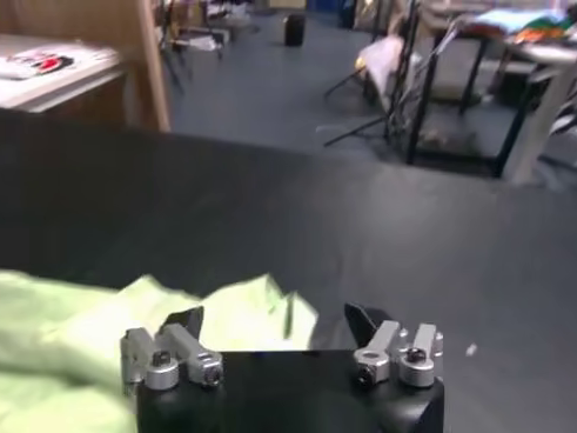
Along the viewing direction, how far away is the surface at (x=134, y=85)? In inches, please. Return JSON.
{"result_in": 48.7}
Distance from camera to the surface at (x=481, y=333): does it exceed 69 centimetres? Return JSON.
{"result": false}
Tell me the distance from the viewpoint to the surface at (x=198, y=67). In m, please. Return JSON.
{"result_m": 3.897}
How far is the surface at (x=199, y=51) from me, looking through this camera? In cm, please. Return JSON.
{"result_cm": 447.1}
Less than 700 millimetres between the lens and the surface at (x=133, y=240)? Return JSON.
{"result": true}
